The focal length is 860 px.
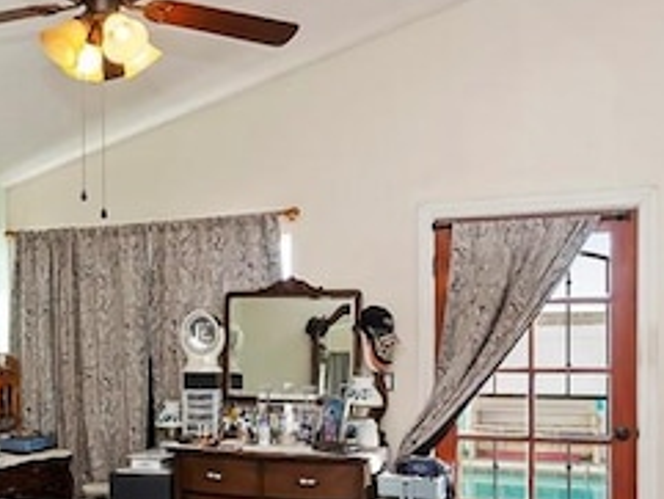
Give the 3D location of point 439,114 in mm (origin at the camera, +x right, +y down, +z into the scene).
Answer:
(515, -682, 4750)

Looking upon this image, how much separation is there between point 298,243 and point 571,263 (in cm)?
137

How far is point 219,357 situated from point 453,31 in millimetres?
2103

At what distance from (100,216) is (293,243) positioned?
49.0 inches

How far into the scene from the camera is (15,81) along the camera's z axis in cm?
397

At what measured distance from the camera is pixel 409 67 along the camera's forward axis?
4.81 m

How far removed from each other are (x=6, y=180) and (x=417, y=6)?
2.62 meters

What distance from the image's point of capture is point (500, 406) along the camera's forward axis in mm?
4610

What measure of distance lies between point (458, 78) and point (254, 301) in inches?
61.6

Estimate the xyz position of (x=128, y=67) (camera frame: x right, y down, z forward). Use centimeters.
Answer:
(-59, -52, 246)

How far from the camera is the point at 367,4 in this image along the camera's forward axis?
4323 mm

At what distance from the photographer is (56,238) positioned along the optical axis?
508 cm

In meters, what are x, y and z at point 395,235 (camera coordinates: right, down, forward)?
(0.30, -0.06, 4.74)

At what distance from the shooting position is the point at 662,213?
4436 mm

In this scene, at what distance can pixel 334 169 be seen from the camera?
4.85 meters

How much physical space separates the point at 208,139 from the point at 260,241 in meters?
0.71

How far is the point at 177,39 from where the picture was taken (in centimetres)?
404

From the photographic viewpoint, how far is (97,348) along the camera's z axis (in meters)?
4.95
